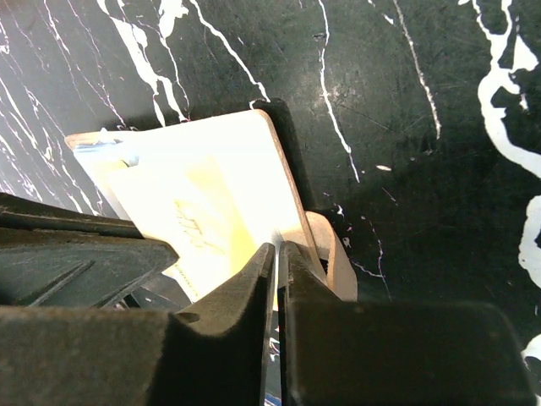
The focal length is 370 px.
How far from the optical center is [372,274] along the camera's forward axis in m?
0.132

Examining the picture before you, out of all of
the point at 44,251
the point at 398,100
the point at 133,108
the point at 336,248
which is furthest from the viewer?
the point at 133,108

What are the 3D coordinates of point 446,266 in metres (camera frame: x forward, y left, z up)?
(0.108, -0.054, -0.020)

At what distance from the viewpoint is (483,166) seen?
0.086 m

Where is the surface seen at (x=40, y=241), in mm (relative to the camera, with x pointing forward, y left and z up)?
(156, 95, -16)

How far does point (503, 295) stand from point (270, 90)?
0.093 m

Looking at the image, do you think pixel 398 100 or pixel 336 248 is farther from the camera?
pixel 336 248

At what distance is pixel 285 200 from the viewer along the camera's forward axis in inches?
5.13

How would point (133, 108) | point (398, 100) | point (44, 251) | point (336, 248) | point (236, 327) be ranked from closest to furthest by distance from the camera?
point (236, 327)
point (398, 100)
point (336, 248)
point (44, 251)
point (133, 108)

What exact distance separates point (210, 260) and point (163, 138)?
0.060 metres

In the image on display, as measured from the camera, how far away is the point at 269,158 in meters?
0.125

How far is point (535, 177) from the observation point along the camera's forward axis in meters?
0.079

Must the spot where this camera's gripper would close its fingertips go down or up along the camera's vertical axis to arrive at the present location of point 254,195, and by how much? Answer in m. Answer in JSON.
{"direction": "up", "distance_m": 0.022}

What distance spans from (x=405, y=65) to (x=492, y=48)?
0.062ft

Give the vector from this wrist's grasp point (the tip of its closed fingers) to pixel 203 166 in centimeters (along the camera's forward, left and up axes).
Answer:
(0.0, 2.9, 3.4)

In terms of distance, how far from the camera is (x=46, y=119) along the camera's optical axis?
26.3 centimetres

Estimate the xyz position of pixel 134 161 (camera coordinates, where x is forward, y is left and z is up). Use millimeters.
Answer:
(183, 66, 20)

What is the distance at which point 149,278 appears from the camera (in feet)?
0.599

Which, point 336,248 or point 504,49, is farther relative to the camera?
point 336,248

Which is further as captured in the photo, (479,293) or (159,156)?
(159,156)

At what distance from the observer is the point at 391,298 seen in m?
0.131

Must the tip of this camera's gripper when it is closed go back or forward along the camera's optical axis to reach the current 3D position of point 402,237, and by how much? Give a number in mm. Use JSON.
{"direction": "back", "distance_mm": 36}

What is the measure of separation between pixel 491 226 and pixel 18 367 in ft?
0.328

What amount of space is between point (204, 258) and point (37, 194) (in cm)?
31.1

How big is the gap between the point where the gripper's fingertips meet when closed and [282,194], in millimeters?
30

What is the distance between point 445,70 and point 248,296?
69 mm

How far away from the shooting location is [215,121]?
13.4 cm
